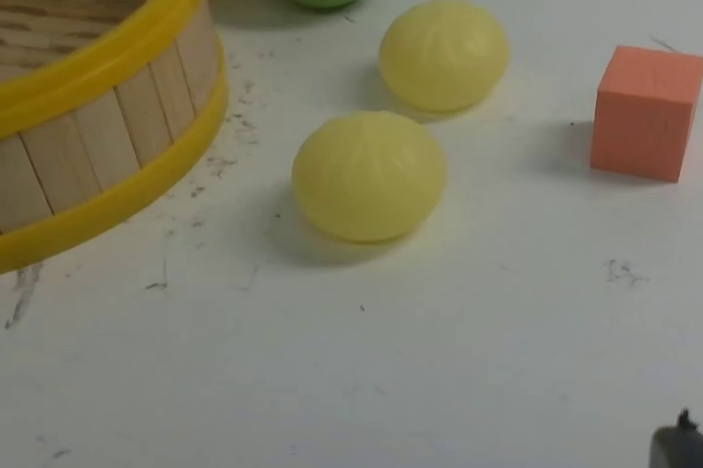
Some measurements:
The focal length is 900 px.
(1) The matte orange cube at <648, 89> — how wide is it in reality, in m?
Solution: 0.035 m
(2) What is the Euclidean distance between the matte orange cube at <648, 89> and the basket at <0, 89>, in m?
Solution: 0.219 m
